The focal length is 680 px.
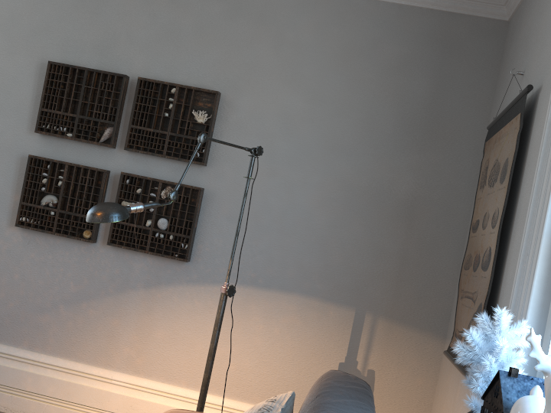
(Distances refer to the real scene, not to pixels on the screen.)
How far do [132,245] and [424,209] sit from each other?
160cm

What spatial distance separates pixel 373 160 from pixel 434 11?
87cm

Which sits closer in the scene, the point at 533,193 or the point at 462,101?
the point at 533,193

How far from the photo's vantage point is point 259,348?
367cm

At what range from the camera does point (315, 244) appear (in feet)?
12.1

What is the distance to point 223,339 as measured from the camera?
3.70 meters

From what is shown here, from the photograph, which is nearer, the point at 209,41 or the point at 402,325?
the point at 402,325

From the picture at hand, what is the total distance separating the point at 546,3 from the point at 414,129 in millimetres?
1054

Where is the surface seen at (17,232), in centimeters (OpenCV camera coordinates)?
(-147, 15, 388)

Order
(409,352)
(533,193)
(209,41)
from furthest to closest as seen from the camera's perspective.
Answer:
(209,41)
(409,352)
(533,193)

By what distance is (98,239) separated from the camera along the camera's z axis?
151 inches

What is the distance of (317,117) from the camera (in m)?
3.73

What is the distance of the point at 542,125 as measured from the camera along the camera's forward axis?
239 cm

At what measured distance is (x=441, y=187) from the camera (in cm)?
362

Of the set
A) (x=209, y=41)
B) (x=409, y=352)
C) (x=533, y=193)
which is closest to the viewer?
(x=533, y=193)

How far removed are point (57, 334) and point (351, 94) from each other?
6.96ft

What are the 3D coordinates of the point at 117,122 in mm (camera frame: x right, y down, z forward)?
(-882, -468, 3803)

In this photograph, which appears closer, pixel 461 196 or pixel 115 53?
pixel 461 196

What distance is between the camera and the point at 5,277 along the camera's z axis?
3873 millimetres

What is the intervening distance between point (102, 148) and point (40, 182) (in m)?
0.39

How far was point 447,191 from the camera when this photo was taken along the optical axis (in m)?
3.61

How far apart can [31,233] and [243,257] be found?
48.5 inches

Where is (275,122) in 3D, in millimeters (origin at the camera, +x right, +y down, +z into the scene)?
(2, -462, 3753)
